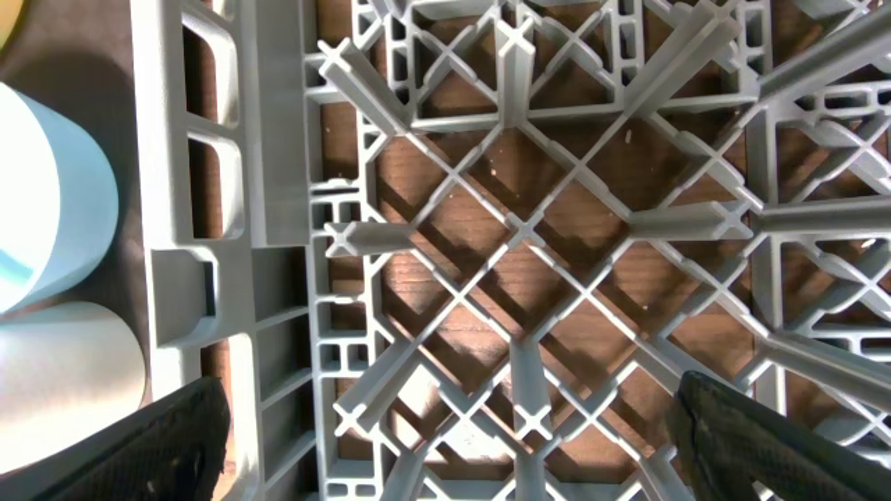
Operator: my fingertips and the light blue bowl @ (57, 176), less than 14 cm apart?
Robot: No
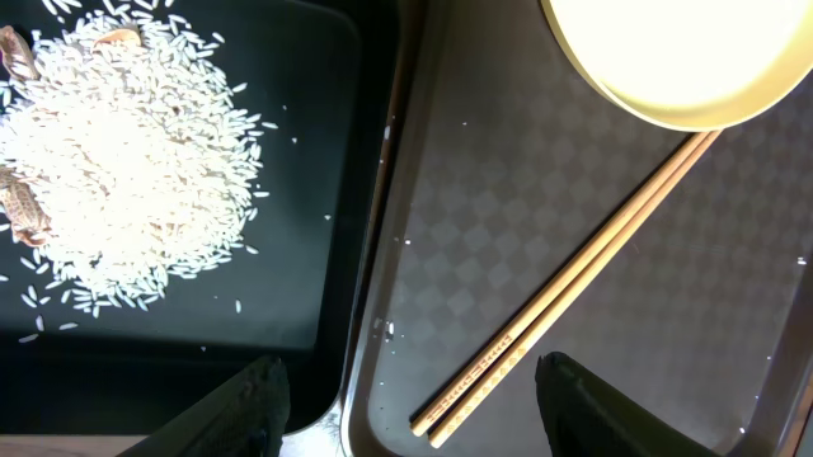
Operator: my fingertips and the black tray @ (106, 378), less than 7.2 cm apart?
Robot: No
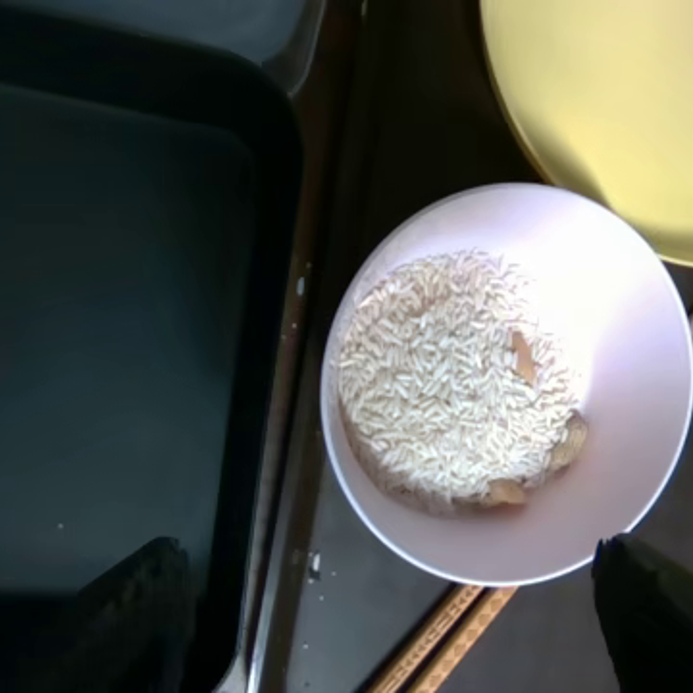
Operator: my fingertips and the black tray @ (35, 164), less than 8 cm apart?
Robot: No
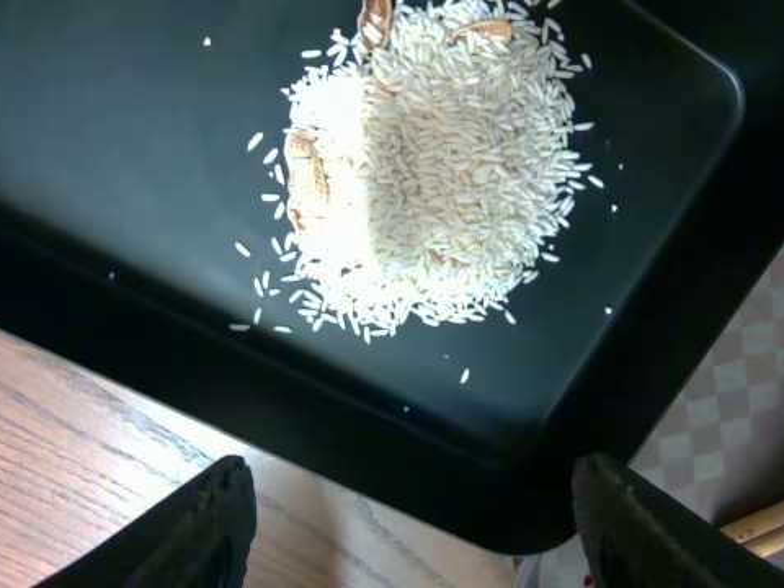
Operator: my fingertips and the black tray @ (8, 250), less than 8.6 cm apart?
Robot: No
